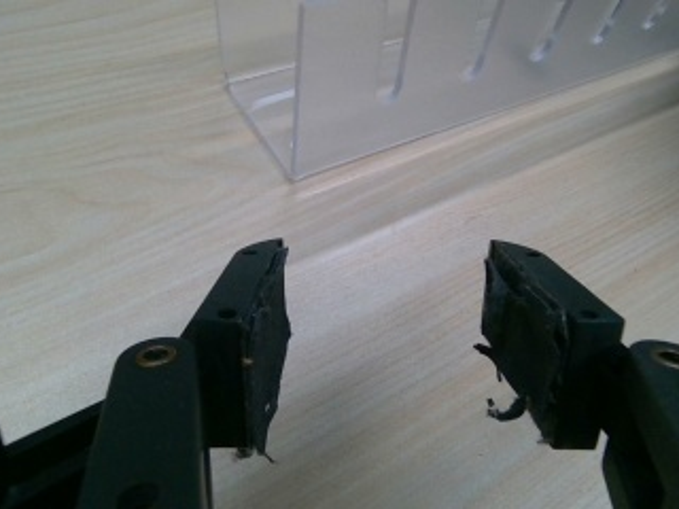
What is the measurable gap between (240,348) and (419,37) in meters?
0.118

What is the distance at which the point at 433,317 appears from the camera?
0.151 meters

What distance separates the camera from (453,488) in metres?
0.122

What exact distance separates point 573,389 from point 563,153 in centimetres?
16.0

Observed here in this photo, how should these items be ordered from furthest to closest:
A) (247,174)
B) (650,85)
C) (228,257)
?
(650,85), (247,174), (228,257)

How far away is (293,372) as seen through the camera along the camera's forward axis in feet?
0.444

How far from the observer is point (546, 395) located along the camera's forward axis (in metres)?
0.077

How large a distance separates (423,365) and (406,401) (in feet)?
0.042

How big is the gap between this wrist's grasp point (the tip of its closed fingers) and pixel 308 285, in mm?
45

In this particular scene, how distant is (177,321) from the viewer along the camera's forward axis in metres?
0.140

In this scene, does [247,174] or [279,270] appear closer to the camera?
[279,270]

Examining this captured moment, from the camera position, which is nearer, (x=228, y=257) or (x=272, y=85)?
(x=228, y=257)

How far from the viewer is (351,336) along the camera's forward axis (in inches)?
5.65

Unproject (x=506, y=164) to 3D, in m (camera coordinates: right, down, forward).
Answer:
(0.072, -0.039, 0.196)

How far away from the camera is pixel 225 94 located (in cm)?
20.1

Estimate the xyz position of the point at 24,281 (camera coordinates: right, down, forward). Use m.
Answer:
(-0.096, 0.008, 0.142)

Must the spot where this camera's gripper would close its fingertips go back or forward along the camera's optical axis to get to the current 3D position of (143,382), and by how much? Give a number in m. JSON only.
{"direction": "back", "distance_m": 0.050}

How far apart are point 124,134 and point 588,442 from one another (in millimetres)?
181

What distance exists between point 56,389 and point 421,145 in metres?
0.156

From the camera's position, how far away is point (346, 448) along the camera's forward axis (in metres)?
0.125

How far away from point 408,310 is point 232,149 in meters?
0.094

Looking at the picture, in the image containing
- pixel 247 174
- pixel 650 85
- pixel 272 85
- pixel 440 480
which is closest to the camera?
pixel 440 480

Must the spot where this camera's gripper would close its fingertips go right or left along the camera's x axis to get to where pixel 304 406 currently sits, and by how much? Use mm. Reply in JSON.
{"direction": "left", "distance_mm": 22}

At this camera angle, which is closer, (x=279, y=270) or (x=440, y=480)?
(x=279, y=270)

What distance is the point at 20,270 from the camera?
0.472 feet

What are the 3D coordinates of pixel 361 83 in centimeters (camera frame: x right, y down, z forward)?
(0.7, -5.5, 14.9)

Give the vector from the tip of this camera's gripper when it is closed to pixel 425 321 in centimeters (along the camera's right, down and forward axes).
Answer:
(1.6, 1.4, 3.6)
